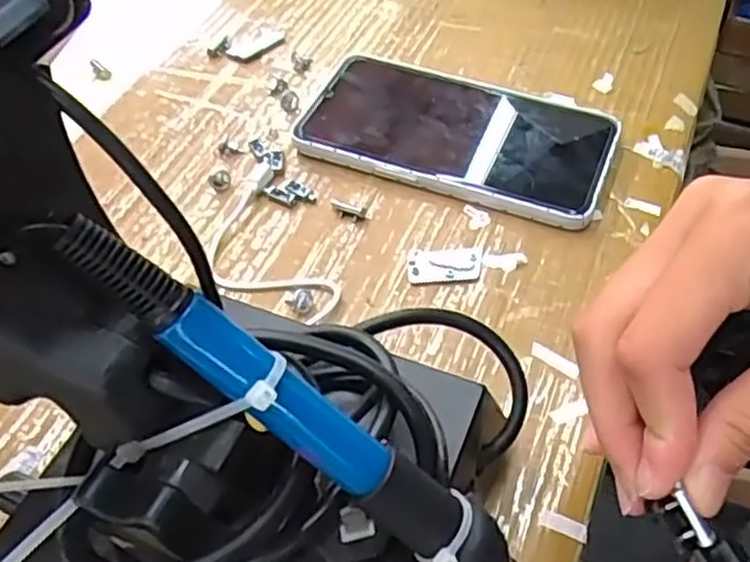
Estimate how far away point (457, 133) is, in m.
0.385
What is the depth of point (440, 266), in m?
0.338
